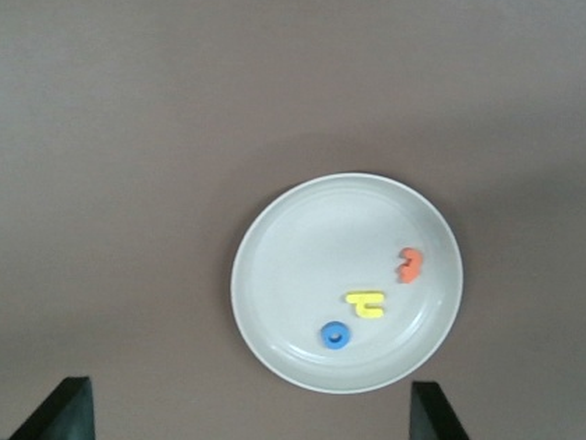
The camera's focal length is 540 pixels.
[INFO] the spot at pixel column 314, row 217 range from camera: 47 cm
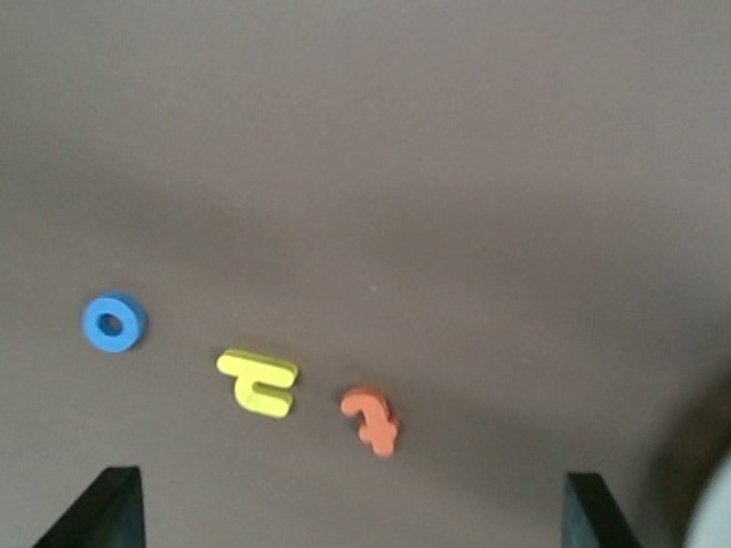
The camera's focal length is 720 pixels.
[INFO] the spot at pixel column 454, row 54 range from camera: 27 cm
